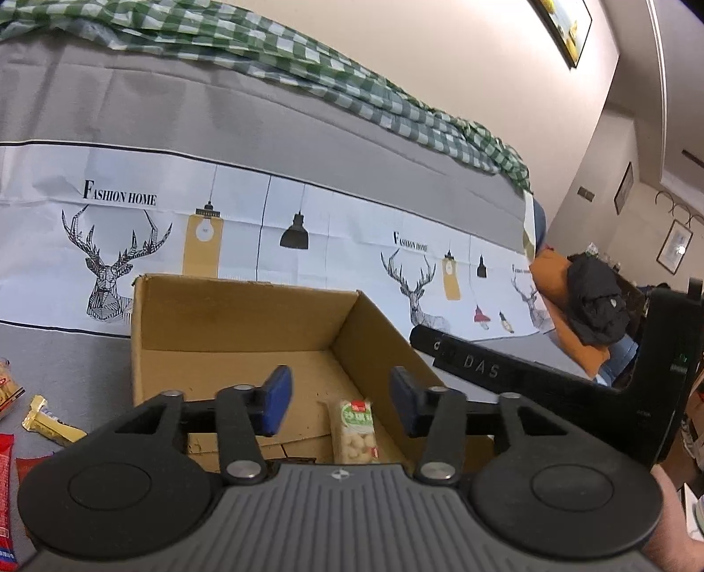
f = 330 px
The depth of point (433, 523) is 4.5 cm.
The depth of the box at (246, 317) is 35.9 cm.
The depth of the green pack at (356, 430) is 31.9 cm.
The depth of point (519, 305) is 102.3 cm.
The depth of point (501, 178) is 100.2 cm.
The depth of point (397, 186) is 71.0 cm.
